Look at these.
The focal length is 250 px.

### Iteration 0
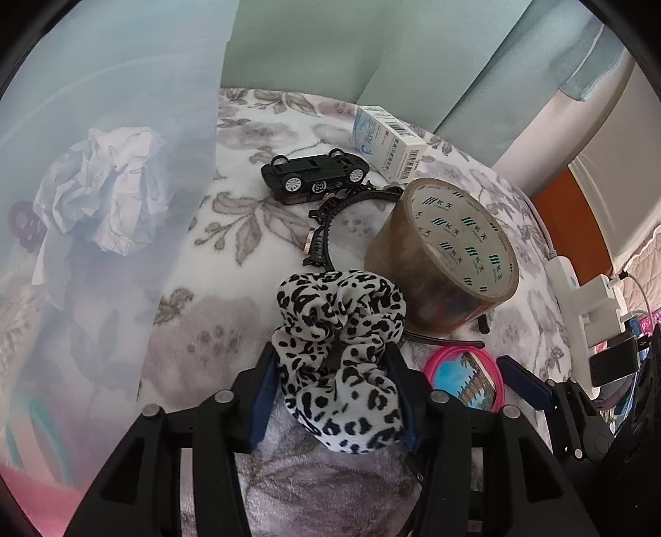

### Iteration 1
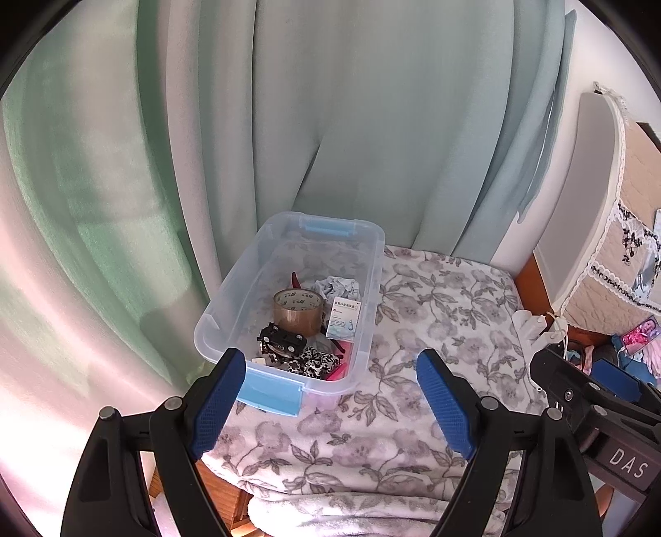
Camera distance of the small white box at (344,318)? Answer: 41.2 cm or so.
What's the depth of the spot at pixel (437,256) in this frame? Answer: Estimated at 60.6 cm.
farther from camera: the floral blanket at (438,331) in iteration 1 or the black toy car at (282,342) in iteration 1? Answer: The more distant is the floral blanket.
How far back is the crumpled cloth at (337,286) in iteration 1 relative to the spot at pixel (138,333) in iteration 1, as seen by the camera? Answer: Around 14.7 cm, I think.
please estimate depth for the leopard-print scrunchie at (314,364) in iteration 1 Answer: 33.9 cm or so.
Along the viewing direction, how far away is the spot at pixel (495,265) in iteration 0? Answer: Approximately 13.9 cm.
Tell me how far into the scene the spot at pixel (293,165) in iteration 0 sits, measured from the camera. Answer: The depth is 15.2 cm.
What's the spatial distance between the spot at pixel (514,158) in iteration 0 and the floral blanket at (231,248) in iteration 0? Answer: Looks like 42.3 cm.
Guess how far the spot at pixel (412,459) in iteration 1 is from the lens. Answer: About 29.9 cm.
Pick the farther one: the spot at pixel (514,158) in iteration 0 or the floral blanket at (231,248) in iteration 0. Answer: Probably the spot at pixel (514,158) in iteration 0.
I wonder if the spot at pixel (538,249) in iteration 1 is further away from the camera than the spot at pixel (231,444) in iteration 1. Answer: yes
